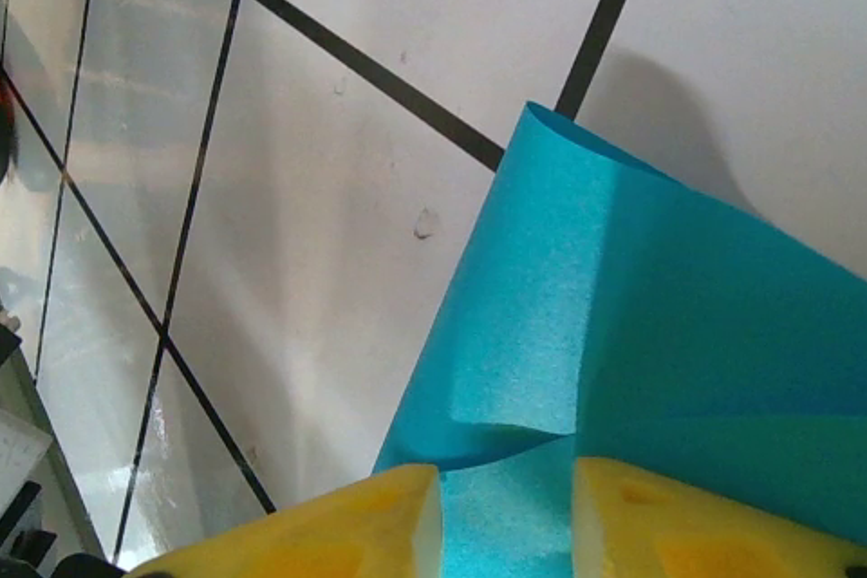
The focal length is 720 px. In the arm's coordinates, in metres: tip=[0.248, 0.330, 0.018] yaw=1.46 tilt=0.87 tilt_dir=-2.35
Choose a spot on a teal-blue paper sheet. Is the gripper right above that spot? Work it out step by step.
Teal-blue paper sheet: pixel (629, 318)
Going straight down, the gripper lands at: (525, 491)
Error right in the image ≈ 0.016 m
Error up in the image ≈ 0.024 m
Image right, in the arm's axes = (cos(yaw), sin(yaw)) = (cos(1.46), sin(1.46)) = (0.111, 0.994)
Image up, in the arm's axes = (-sin(yaw), cos(yaw)) = (-0.994, 0.111)
Move = error right * image right + error up * image up = 0.016 * (0.111, 0.994) + 0.024 * (-0.994, 0.111) = (-0.022, 0.019) m
Goal = tip + move = (0.248, 0.330) + (-0.022, 0.019) = (0.226, 0.349) m
Length of the move = sqrt((-0.022)^2 + 0.019^2) = 0.029 m
Lined up (within 0.02 m)? 0.029 >= 0.02, so no
